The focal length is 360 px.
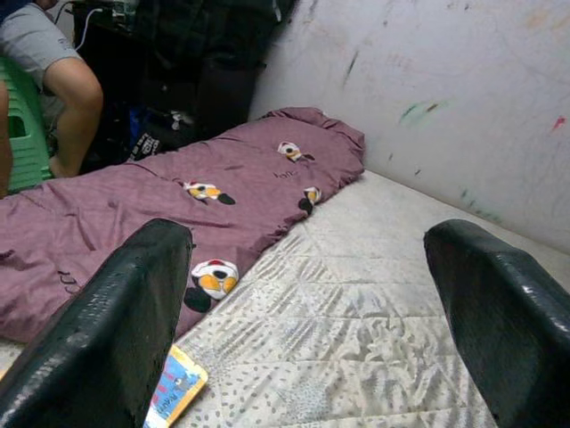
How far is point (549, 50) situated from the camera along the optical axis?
114.9 centimetres

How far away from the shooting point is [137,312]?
0.066 meters

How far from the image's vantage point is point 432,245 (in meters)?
0.101

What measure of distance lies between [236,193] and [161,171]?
213mm

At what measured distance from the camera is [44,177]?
1317 millimetres

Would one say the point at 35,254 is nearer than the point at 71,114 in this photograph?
Yes

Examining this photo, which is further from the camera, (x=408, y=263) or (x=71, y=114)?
(x=71, y=114)

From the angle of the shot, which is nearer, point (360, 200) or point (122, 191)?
point (122, 191)

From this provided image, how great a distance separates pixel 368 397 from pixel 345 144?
99.0 centimetres

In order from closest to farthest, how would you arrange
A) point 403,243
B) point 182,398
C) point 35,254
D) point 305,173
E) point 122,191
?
point 182,398 < point 35,254 < point 122,191 < point 403,243 < point 305,173

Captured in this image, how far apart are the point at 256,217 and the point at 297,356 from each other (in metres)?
0.381

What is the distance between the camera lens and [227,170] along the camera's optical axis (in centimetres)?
107.8

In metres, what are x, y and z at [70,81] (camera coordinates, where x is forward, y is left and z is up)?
(1.085, 0.642, 0.384)

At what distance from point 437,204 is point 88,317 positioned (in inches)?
56.00

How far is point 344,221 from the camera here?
3.387 ft

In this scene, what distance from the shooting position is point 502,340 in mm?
71

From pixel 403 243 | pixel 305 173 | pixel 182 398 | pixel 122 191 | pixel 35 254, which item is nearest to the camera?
pixel 182 398

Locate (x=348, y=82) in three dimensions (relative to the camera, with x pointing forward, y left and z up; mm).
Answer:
(1440, -249, 505)

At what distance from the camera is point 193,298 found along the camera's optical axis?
0.604 metres

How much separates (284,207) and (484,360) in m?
0.878

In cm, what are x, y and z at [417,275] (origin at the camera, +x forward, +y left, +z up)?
(88.1, -31.8, -15.9)

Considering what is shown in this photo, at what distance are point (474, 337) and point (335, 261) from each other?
77.1 centimetres

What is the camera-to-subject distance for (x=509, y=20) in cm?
116.9
